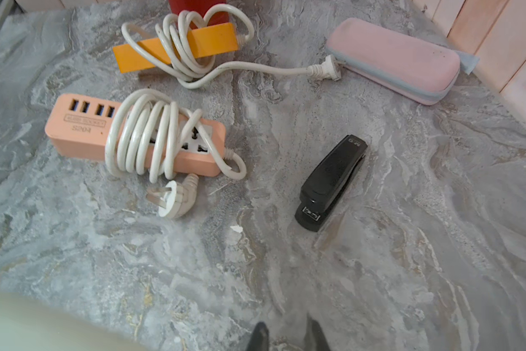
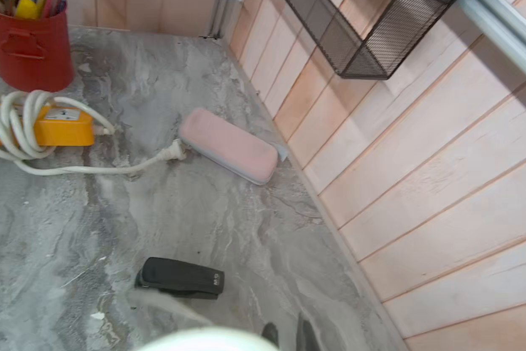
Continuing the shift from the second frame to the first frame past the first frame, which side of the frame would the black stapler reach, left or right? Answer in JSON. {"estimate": "right"}
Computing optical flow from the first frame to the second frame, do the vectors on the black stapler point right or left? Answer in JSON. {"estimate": "left"}
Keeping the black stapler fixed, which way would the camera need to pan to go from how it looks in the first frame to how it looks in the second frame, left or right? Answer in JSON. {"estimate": "right"}
